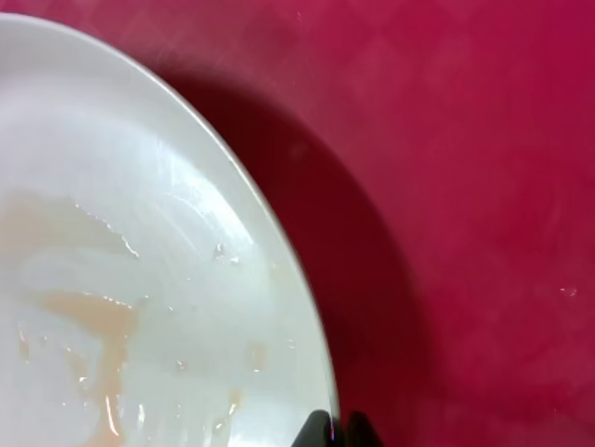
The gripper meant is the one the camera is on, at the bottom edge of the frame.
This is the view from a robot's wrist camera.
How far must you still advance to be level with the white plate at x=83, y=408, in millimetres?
30 mm

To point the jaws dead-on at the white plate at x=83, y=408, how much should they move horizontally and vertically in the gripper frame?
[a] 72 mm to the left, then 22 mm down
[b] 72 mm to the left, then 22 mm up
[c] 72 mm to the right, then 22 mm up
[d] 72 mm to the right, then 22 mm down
a

